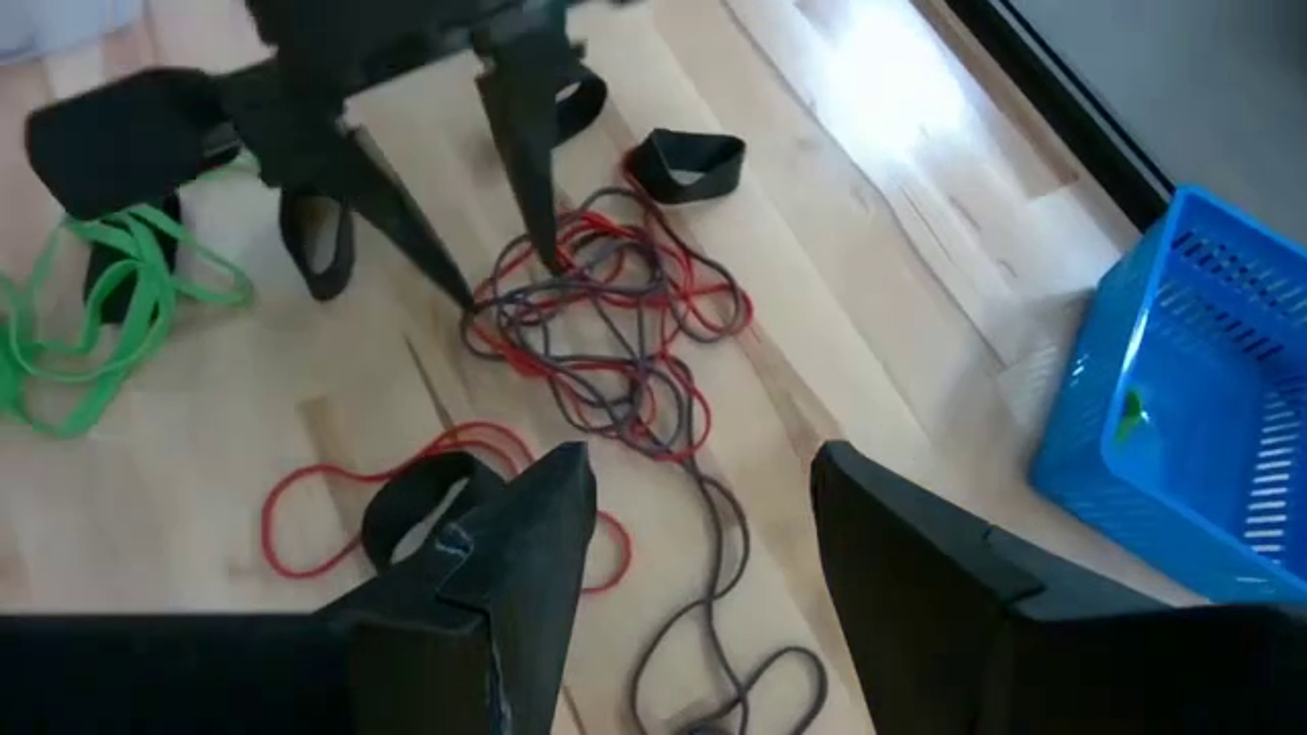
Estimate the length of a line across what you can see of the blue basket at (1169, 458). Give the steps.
Real span ≈ 14.5 cm
Edge pixels: (1169, 211), (1169, 572)
Span in the image = 572 − 211 = 361 px
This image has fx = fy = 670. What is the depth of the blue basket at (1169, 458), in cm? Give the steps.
Depth = focal length × real span / span in the image = 670 × 14.5 / 361 = 26.9 cm
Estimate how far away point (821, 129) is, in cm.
33.5
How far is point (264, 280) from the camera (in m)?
0.254
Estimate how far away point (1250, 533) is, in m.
0.272
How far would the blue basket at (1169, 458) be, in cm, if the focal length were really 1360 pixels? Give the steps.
Depth = focal length × real span / span in the image = 1360 × 14.5 / 361 = 54.6 cm
